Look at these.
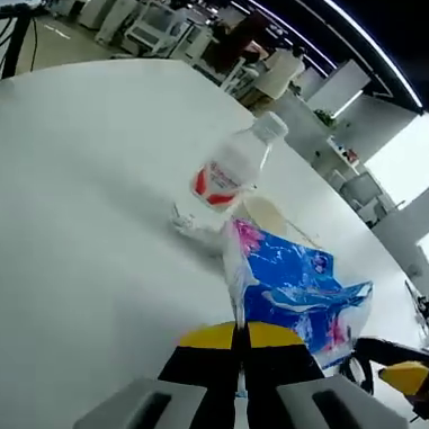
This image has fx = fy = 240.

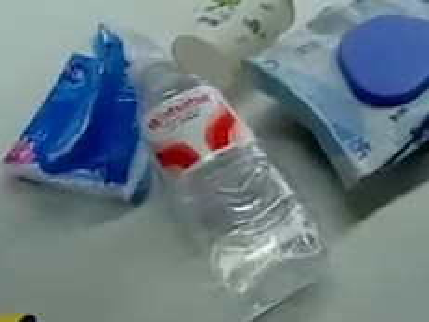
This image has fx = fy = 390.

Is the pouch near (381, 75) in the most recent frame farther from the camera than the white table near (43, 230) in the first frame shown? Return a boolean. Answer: True
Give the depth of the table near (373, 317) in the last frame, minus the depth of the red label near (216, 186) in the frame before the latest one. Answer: -63 millimetres.
